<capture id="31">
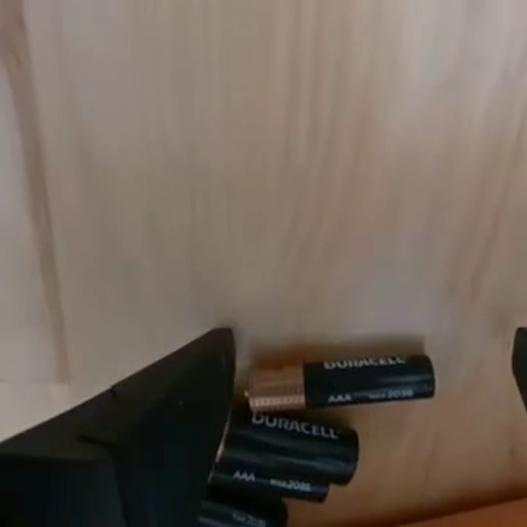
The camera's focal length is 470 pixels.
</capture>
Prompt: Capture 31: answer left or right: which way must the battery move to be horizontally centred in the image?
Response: Left.

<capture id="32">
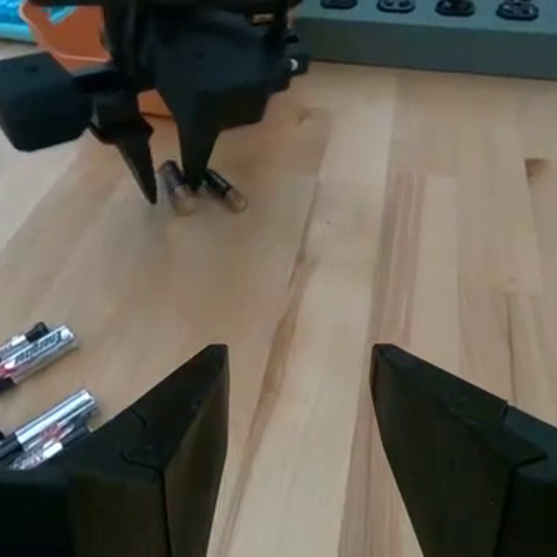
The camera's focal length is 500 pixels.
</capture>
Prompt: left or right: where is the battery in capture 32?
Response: Left.

